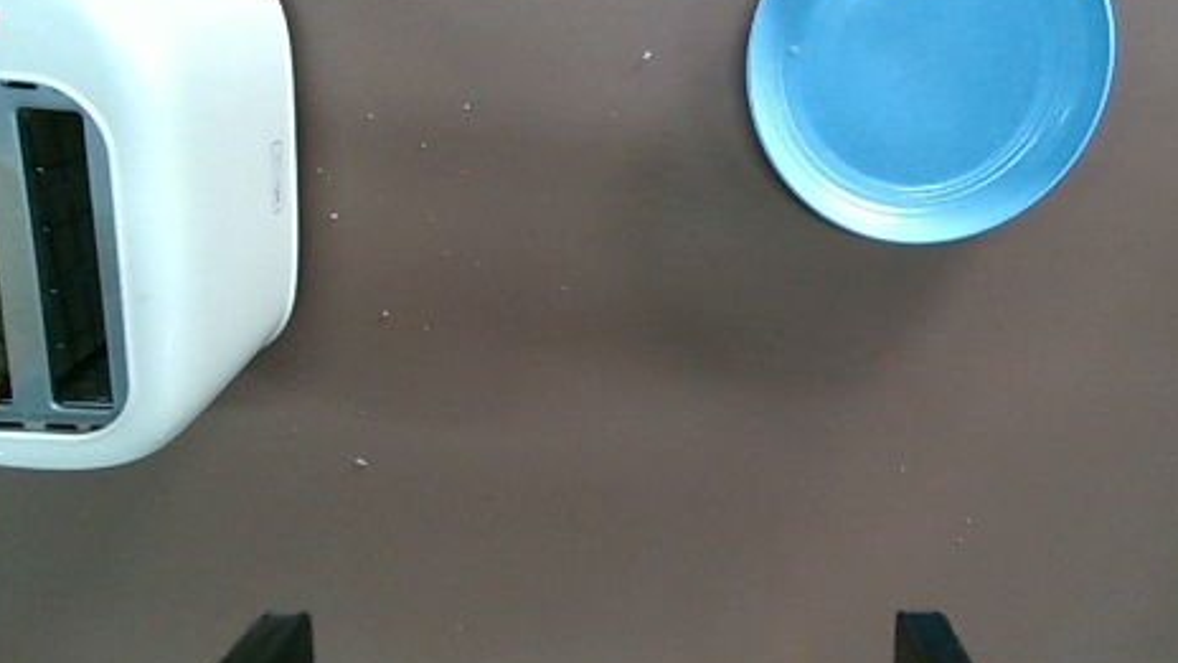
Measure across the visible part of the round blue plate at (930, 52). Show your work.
True size ≈ 19.5 cm
Opposite edges: (750, 57), (1113, 57)
Size in the image = 1113 − 750 = 363 px
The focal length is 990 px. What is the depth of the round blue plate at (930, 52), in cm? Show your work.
Depth = focal length × true size ÷ size in the image = 990 × 19.5 ÷ 363 = 53.2 cm
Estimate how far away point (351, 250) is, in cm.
56.7
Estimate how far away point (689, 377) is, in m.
0.60
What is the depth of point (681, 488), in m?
0.63
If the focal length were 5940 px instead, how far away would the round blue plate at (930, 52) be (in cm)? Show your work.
Depth = focal length × true size ÷ size in the image = 5940 × 19.5 ÷ 363 = 319.1 cm
